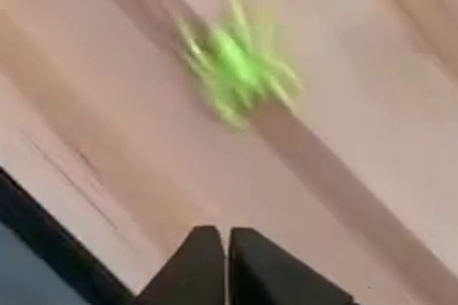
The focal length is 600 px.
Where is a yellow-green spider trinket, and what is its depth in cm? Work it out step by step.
Position in the image: (238, 65)
Endpoints: (197, 80), (279, 39)
Span in pixels = √((279 - 197)² + (80 - 39)²) = 92 px
Physical span ≈ 2.4 cm
Distance = focal length × physical span / span in pixels = 600 × 2.4 / 92 = 15.7 cm
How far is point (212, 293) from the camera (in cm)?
7.7
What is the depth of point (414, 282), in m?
0.161
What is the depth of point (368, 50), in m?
0.135
